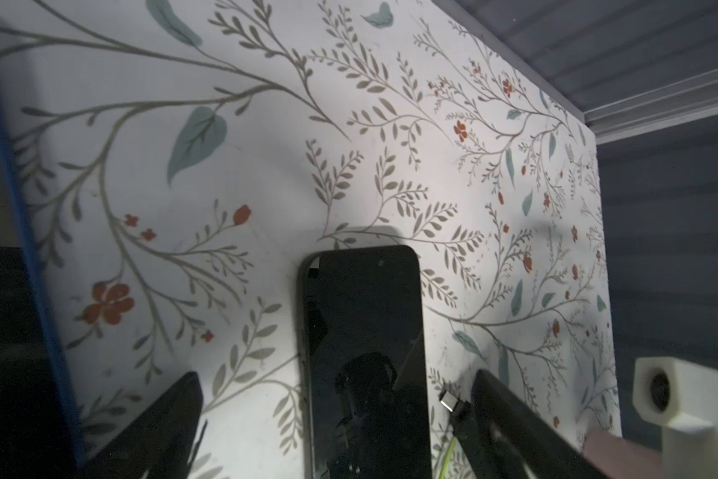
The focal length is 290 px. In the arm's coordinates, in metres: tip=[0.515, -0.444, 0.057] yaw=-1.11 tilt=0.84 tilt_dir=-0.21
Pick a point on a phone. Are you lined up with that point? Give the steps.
Phone: at (364, 353)
Going straight down, the gripper lands at: (289, 359)
Gap right in the picture ~ 0.035 m
Gap up in the picture ~ -0.002 m
Picture right, in the arm's axes = (cos(yaw), sin(yaw)) = (cos(-1.11), sin(-1.11)) = (0.445, -0.896)
Picture up, in the arm's axes = (-sin(yaw), cos(yaw)) = (0.896, 0.445)
Move = gap right * picture right + gap up * picture up = 0.035 * (0.445, -0.896) + (-0.002) * (0.896, 0.445) = (0.014, -0.032) m
Target = tip + move = (0.515, -0.444) + (0.014, -0.032) = (0.529, -0.476) m
Length of the move = sqrt(0.014**2 + (-0.032)**2) = 0.035 m
Lined up (within 0.02 m)? 0.035 >= 0.02, so no
